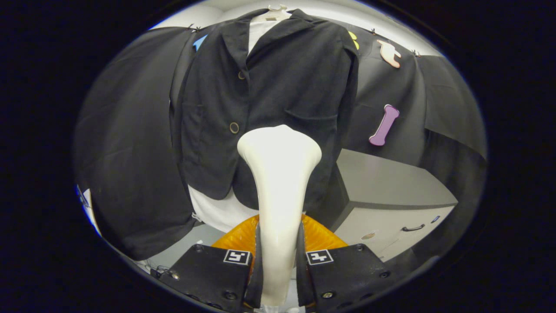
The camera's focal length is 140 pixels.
The camera is separated from the white garment at (217, 211) by 33.5 cm.
In terms of distance to the camera, between the garment steamer at (279, 174) and the grey cabinet at (382, 191) the larger belongs to the grey cabinet.
For the black jacket at (265, 108) versus the spot at (241, 171), the deeper object is the spot at (241, 171).
The range from the camera to the spot at (182, 187) is 92.8 cm.
The white garment at (217, 211) lies at a distance from the garment steamer at (279, 174) of about 30.5 cm.
Looking through the camera, the spot at (204, 194) is about 32.5 cm away.
The image puts the spot at (174, 232) at a depth of 89.4 cm.
